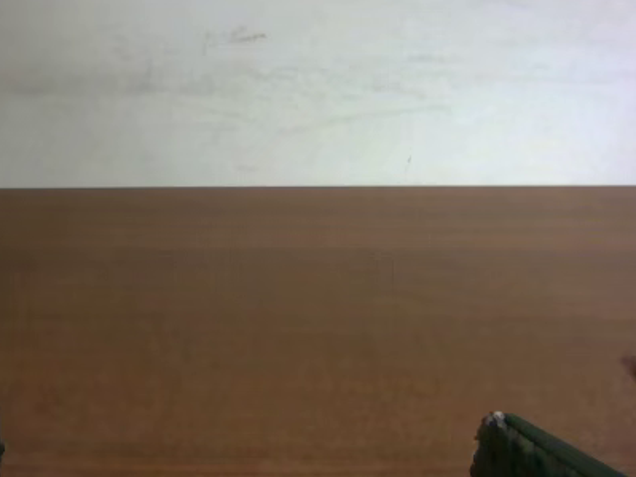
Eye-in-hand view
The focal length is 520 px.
Q1. What's the depth to the spot at (29, 18)? Use a full sentence.
A1. Along the camera's viewing axis, the spot at (29, 18) is 0.513 meters out.

Q2. Depth estimate for the spot at (113, 141), please. Use a full sentence.
A2. Measured from the camera, the spot at (113, 141) is 0.581 meters away.

Q3. Which object has the greater depth, the spot at (456, 181) or the spot at (35, 232)? Use a full sentence.
A3. Of the two, the spot at (456, 181) and the spot at (35, 232), the farther is the spot at (456, 181).

Q4. Would you say the spot at (349, 406) lies more than 0.2 meters from where the camera is? (Y/N)
A4. Y.

Q5. Estimate the real-world distance between the spot at (29, 18) and the spot at (456, 181). Use a full sentence.
A5. The 3D distance between the spot at (29, 18) and the spot at (456, 181) comes to 0.507 meters.

Q6. whats closer to the camera the spot at (429, 410) or the spot at (126, 270)
Use a full sentence.
A6. Of the spot at (429, 410) and the spot at (126, 270), nearest the camera position is the spot at (429, 410).

